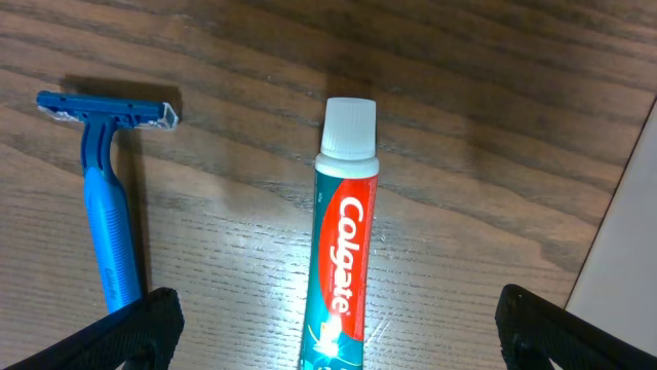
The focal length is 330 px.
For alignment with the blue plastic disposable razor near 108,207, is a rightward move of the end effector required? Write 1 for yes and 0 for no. 0
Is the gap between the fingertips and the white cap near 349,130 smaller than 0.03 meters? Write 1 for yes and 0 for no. 0
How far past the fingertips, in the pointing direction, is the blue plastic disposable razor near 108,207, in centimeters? 2.8 centimeters
